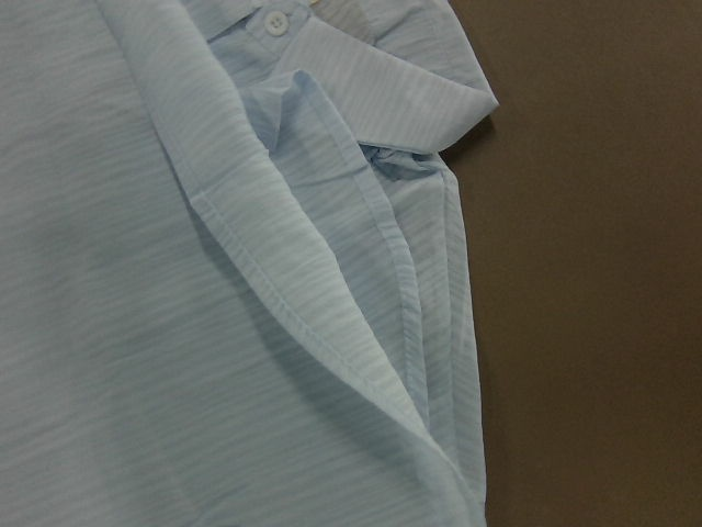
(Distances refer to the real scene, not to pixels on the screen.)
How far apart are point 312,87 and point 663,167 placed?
17.8 cm

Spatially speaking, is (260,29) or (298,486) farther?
(260,29)

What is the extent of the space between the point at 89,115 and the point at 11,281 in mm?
91

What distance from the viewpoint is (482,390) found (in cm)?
23.2

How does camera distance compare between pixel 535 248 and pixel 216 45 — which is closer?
pixel 535 248

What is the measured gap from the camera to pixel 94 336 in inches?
9.39

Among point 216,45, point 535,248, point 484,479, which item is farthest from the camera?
point 216,45

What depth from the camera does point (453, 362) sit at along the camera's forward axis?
0.231m

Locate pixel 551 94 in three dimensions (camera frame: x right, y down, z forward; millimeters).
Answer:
(100, -84, 255)

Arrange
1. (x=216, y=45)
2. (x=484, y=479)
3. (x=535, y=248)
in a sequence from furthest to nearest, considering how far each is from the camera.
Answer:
(x=216, y=45) → (x=535, y=248) → (x=484, y=479)

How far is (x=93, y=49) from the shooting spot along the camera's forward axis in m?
0.265

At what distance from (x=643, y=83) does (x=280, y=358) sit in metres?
0.225

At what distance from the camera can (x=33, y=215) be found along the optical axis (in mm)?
251

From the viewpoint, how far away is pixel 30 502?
225 millimetres

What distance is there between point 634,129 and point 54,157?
11.47 inches

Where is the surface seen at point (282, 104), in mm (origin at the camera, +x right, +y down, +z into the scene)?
(-35, -80, 258)

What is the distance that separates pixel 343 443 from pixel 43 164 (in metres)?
0.203

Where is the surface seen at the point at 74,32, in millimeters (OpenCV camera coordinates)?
(-147, -121, 267)

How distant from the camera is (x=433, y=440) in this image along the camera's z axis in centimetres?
22.4

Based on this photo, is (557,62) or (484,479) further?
(557,62)

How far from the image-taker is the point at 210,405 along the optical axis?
23.0 centimetres

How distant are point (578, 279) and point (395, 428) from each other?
111 mm

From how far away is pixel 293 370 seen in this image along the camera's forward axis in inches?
9.12
